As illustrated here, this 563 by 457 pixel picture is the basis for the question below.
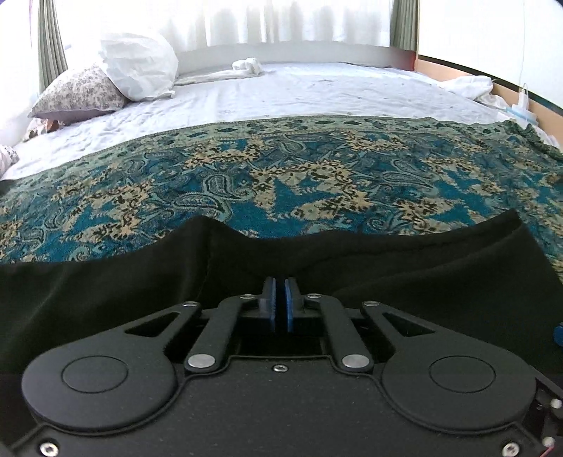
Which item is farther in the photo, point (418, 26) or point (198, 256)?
point (418, 26)

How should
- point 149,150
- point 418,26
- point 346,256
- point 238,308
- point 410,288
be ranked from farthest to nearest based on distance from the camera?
point 418,26
point 149,150
point 346,256
point 410,288
point 238,308

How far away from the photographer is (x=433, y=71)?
45.17 inches

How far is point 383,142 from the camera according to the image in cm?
37.3

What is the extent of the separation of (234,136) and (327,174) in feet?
0.585

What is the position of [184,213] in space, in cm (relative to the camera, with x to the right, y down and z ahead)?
(-9.2, -0.8, 24.0)

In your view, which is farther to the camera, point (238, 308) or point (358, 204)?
point (358, 204)

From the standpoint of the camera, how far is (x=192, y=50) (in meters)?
1.169

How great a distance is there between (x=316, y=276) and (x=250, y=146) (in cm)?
25.3

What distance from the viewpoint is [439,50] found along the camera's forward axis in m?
1.031

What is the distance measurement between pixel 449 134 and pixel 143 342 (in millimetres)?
563

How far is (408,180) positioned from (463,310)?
0.614 feet

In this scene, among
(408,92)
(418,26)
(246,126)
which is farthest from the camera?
(418,26)

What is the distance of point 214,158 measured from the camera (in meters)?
0.329

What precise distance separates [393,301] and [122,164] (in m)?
0.390

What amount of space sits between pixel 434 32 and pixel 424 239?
5.098 feet

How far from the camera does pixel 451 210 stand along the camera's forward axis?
0.236 m

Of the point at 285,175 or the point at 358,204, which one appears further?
the point at 285,175

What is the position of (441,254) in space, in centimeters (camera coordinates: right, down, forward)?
(12.3, 2.5, 17.4)

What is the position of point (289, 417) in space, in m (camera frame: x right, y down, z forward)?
(0.002, 0.039, 0.042)

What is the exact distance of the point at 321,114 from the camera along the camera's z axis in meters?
0.474

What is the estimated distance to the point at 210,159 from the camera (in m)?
0.324

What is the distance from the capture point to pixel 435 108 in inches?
22.96
